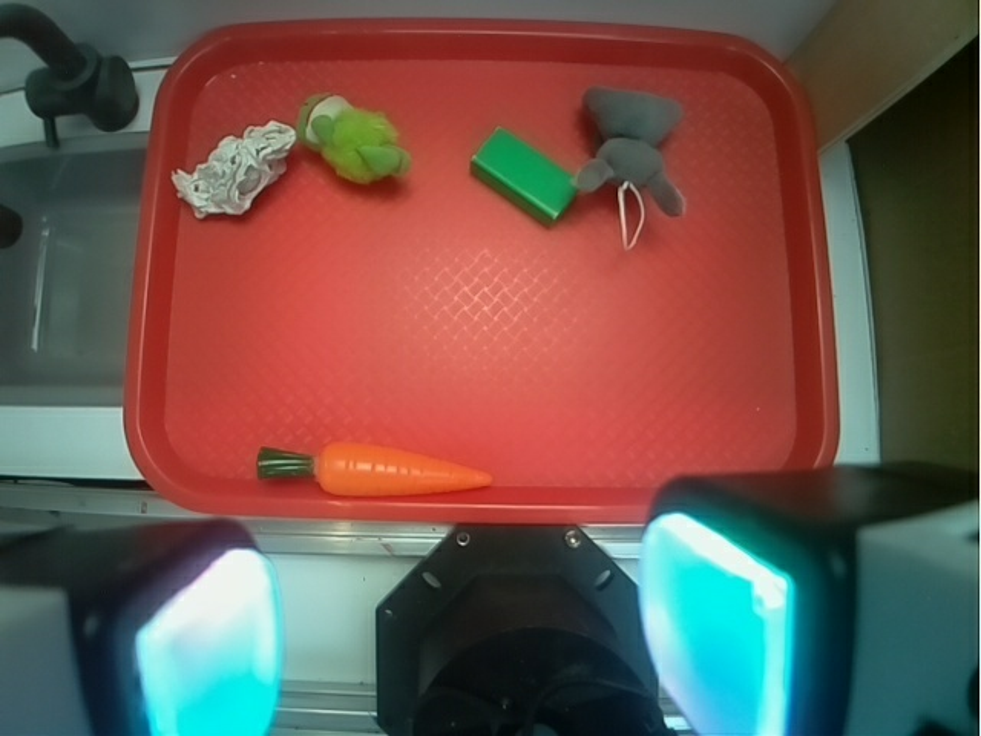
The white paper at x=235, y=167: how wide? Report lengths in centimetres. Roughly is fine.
The span of the white paper at x=235, y=167 from edge to edge is 3 centimetres.
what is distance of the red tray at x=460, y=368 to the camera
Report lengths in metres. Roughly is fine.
Measured from the camera, the red tray at x=460, y=368 is 0.29 metres away.
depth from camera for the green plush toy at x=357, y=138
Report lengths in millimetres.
In camera coordinates, the green plush toy at x=357, y=138 has a depth of 268 millimetres.
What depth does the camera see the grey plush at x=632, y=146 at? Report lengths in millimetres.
The distance between the lens and the grey plush at x=632, y=146 is 276 millimetres.
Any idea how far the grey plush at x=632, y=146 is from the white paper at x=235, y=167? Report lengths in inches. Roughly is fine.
The grey plush at x=632, y=146 and the white paper at x=235, y=167 are 9 inches apart.
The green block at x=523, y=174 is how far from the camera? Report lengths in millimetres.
From the lens, the green block at x=523, y=174 is about 292 millimetres away.
